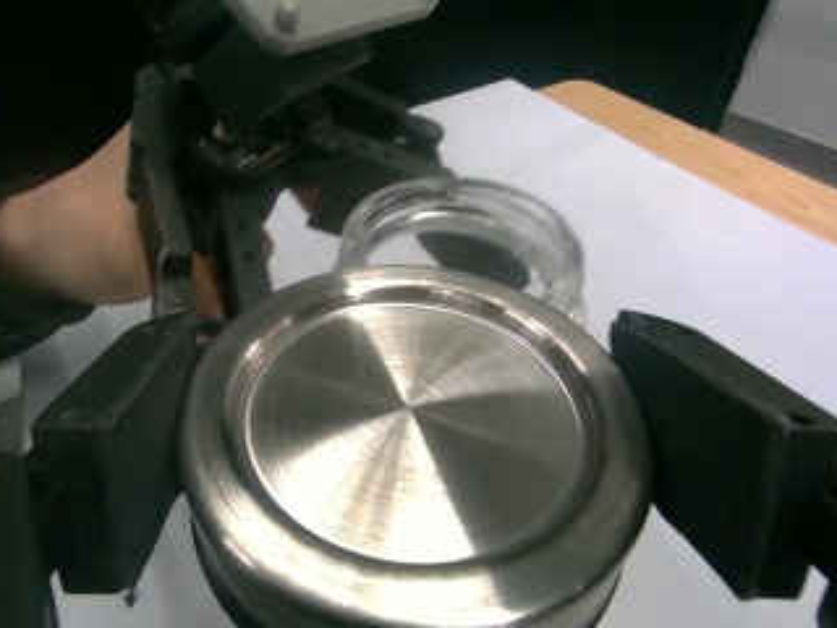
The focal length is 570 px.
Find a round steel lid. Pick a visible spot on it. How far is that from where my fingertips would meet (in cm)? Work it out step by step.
Where the fingertips would meet: at (397, 346), depth ≈ 11.2 cm
Round steel lid: at (411, 443), depth ≈ 7.8 cm
Ahead = object depth - fingertip depth = 7.8 - 11.2 = -3.4 cm
Right of the fingertips ≈ -0.1 cm
Down from the fingertips ≈ 1.1 cm
Distance = √(ahead² + right² + down²) = √((-3.4)² + (-0.1)² + 1.1²) = 3.6 cm
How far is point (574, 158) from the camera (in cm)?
47.2
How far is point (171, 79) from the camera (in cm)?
16.1
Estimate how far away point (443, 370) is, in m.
0.087
